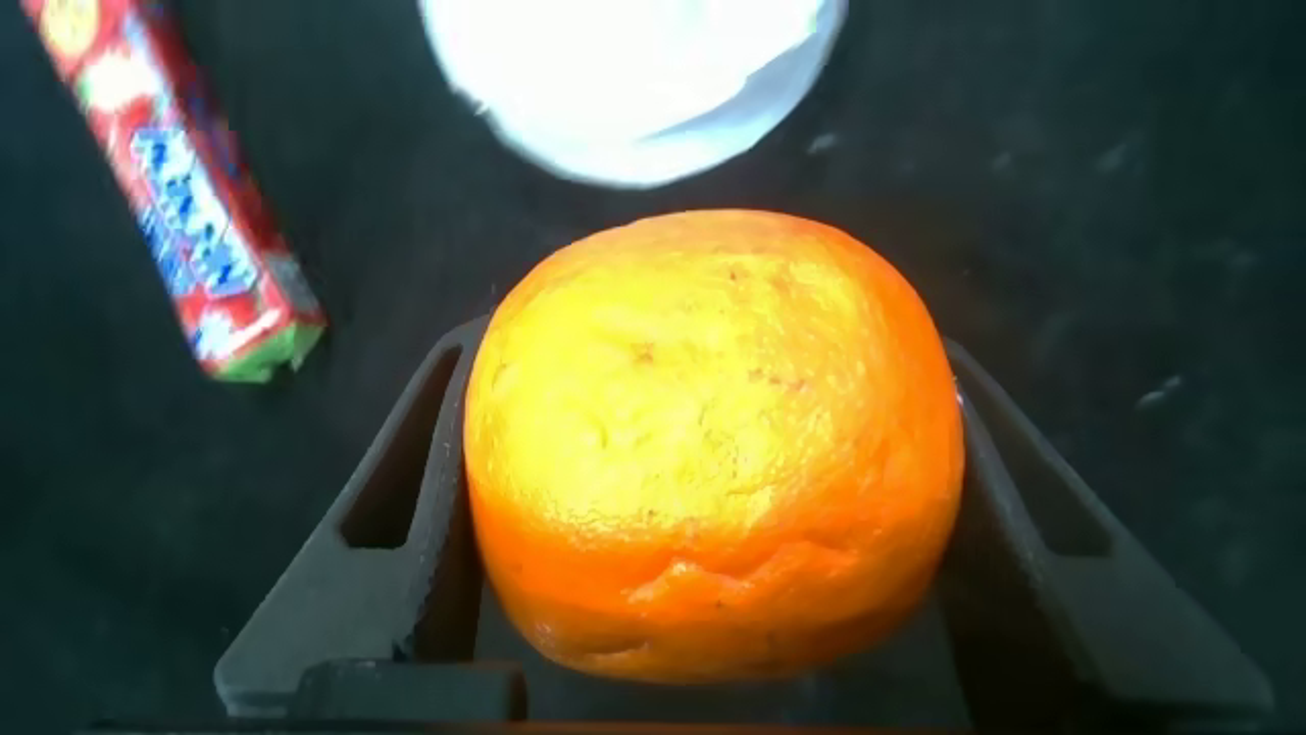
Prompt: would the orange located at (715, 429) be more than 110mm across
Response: no

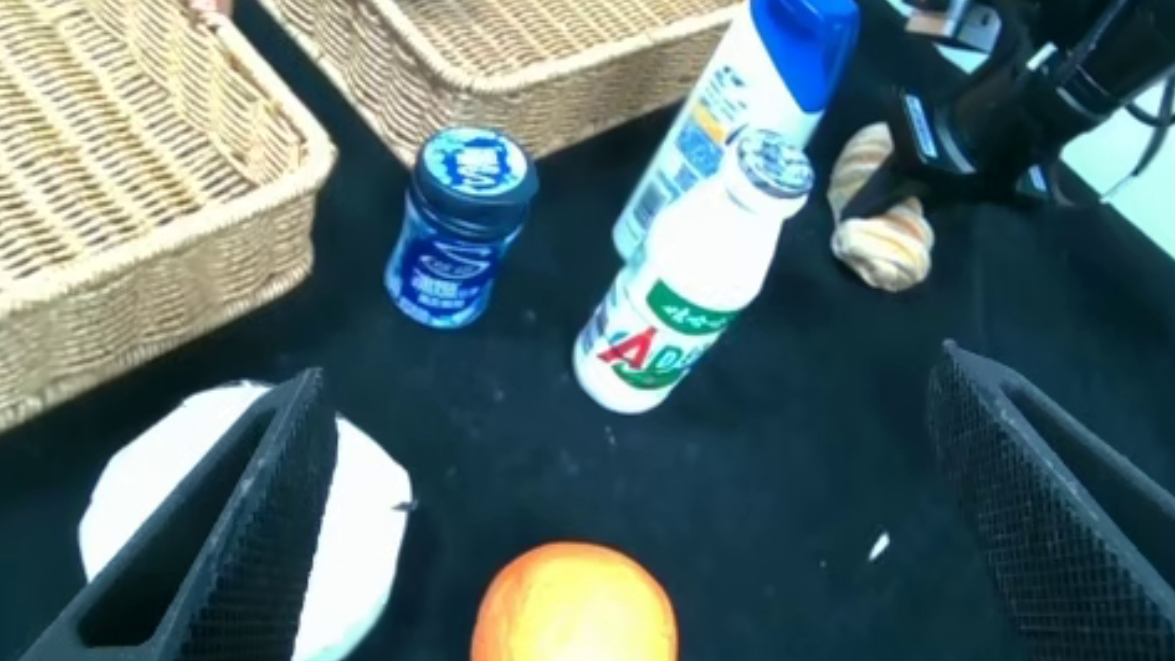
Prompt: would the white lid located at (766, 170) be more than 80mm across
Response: no

